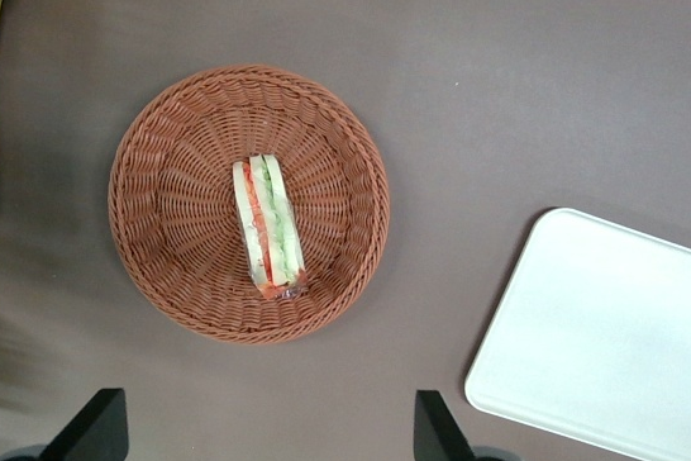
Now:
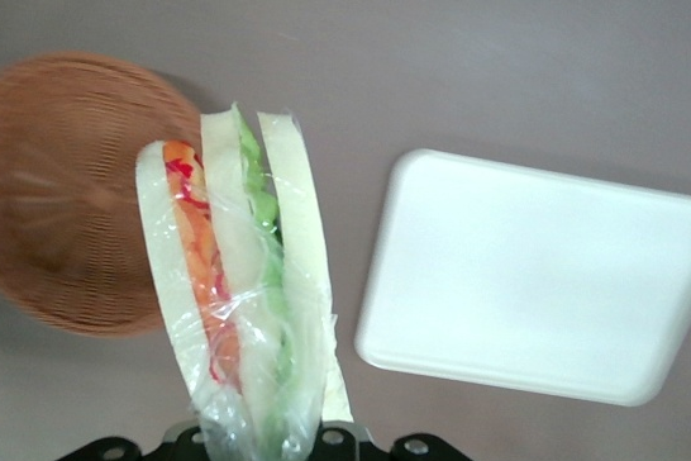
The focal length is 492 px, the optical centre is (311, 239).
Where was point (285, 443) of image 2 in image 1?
moved
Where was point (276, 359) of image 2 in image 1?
moved
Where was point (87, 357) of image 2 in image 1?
[192, 360]
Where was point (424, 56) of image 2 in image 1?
[579, 120]
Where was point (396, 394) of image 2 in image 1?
[489, 439]
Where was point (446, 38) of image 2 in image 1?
[601, 107]
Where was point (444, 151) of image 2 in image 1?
[581, 210]
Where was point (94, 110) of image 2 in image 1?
[262, 123]
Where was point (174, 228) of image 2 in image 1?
moved
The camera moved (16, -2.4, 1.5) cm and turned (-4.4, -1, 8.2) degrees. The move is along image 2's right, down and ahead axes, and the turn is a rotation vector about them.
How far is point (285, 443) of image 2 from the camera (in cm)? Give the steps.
Match in image 1: it moved, so can't triangulate
Depth by eye: about 10.9 cm
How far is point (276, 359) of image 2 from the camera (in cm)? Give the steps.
Match in image 1: it moved, so can't triangulate
Depth by eye: about 11.6 cm
